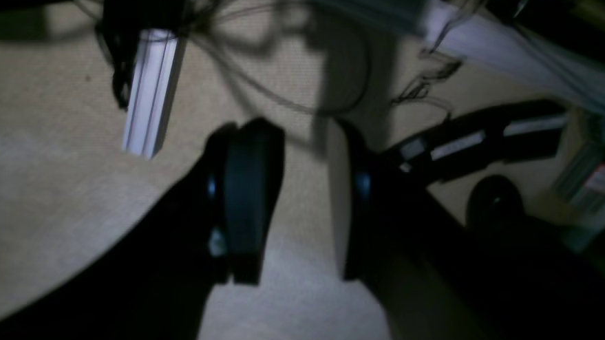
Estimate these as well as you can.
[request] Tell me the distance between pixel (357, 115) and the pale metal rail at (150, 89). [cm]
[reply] 29.7 centimetres
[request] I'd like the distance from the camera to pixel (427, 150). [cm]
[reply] 54.2 centimetres
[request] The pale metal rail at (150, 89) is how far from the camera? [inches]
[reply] 20.6 inches
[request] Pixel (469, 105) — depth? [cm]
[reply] 53.9 centimetres
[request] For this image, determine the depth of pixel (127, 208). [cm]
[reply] 63.1 centimetres
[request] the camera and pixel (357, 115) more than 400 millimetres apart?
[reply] yes
